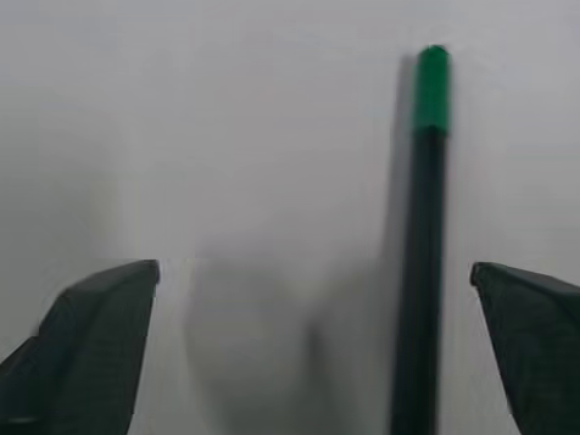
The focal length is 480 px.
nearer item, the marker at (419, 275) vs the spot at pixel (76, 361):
The spot at pixel (76, 361).
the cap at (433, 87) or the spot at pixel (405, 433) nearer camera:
The spot at pixel (405, 433).
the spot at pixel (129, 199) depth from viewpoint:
4.9 in.
